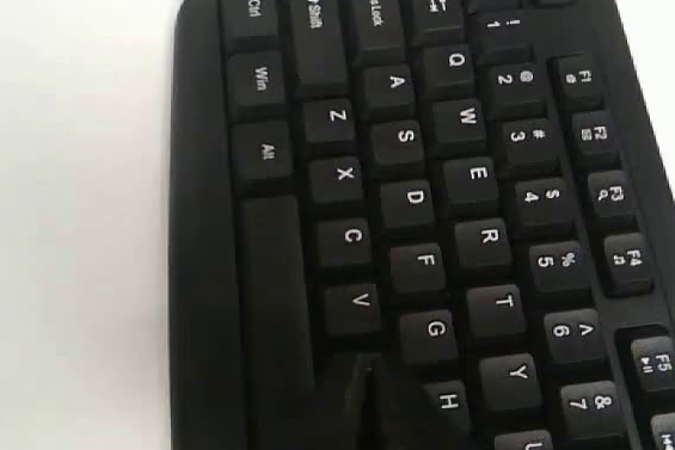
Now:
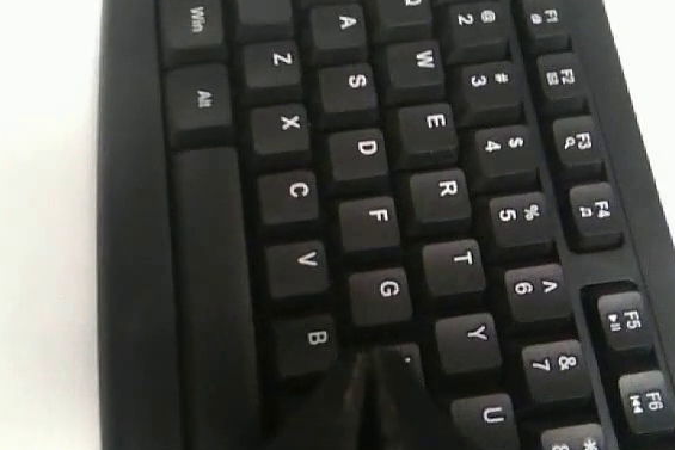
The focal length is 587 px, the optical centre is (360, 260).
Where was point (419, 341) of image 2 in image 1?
[464, 379]
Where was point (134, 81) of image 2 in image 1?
[203, 134]
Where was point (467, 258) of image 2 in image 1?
[509, 301]
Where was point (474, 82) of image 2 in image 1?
[514, 138]
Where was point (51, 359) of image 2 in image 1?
[124, 387]
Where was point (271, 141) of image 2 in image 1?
[328, 190]
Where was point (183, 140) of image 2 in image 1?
[248, 188]
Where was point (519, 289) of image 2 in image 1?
[557, 332]
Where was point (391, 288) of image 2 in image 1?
[438, 328]
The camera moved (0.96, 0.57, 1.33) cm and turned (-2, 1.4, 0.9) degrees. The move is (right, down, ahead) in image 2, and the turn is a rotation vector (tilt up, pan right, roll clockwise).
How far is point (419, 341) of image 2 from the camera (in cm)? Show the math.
Same point in image 1: (464, 379)
Lens distortion: small
Corrected for the turn = (464, 379) rotated by (2, -1.4, -0.9) degrees = (450, 356)
Parallax in x = 450 - 419 = 31 px
Pixels from centre = 450 - 360 = 90 px
Depth = (focal length · move right - pixels from centre · move ahead) / parallax = (587 · 0.96 - 90 · 1.33) / 31 = (563.52 - 119.7) / 31 = 443.82 / 31 = 14.3 cm
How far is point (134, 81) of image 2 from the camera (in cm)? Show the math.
Same point in image 1: (203, 134)
Lens distortion: small
Corrected for the turn = (203, 134) rotated by (2, -1.4, -0.9) degrees = (184, 114)
Parallax in x = 184 - 134 = 50 px
Pixels from centre = 184 - 360 = -176 px
Depth = (focal length · move right - pixels from centre · move ahead) / parallax = (587 · 0.96 - (-176) · 1.33) / 50 = (563.52 - (-234.08)) / 50 = 797.6 / 50 = 16.0 cm
